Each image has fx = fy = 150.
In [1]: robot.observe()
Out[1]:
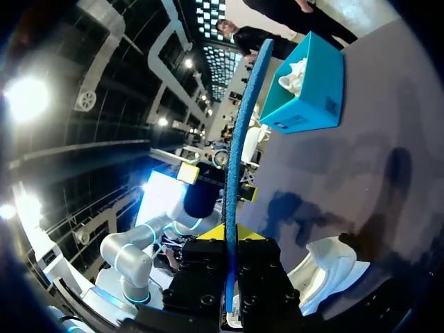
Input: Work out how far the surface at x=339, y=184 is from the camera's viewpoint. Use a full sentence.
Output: The camera's distance to the surface at x=339, y=184 comes out to 26.2 centimetres.
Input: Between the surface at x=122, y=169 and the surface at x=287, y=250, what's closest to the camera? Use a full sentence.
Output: Looking at the surface at x=122, y=169 and the surface at x=287, y=250, what sits nearer the lens is the surface at x=287, y=250.
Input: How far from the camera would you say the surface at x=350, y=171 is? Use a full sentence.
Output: The distance between the lens and the surface at x=350, y=171 is 23.5 centimetres.
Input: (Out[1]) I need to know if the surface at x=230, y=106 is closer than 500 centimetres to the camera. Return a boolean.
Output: false
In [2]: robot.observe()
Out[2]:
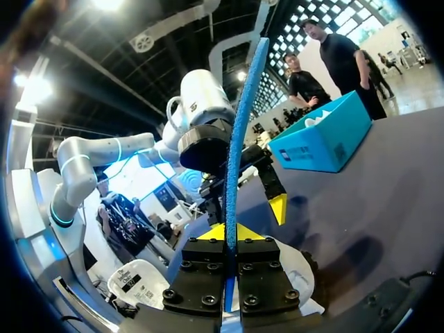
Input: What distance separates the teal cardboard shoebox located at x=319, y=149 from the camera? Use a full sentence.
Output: The z-distance from the camera to the teal cardboard shoebox located at x=319, y=149 is 33.6 centimetres.
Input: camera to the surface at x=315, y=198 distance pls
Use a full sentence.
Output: Seen from the camera, the surface at x=315, y=198 lies at a depth of 30.5 centimetres.
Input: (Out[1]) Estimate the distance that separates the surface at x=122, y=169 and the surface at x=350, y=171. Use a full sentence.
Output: The real-world distance between the surface at x=122, y=169 and the surface at x=350, y=171 is approximately 609.3 centimetres.
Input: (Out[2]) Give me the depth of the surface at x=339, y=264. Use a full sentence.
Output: The picture puts the surface at x=339, y=264 at a depth of 12.6 centimetres.
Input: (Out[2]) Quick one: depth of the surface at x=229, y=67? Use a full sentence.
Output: The surface at x=229, y=67 appears at a camera distance of 520.5 centimetres.
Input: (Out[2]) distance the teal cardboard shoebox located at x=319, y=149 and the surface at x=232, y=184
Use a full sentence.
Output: A string stretched from the teal cardboard shoebox located at x=319, y=149 to the surface at x=232, y=184 would measure 35.1 centimetres.
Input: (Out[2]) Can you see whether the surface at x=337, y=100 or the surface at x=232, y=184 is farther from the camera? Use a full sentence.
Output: Of the surface at x=337, y=100 and the surface at x=232, y=184, the one sitting further away is the surface at x=337, y=100.
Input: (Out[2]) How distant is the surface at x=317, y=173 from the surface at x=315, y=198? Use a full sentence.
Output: The distance separating the surface at x=315, y=198 and the surface at x=317, y=173 is roughly 12.4 centimetres.
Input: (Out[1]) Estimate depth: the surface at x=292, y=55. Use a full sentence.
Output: Measured from the camera, the surface at x=292, y=55 is 40.7 centimetres away.
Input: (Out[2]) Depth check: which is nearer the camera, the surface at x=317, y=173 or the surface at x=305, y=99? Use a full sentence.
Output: Comparing the surface at x=317, y=173 with the surface at x=305, y=99, the nearer to the camera is the surface at x=317, y=173.
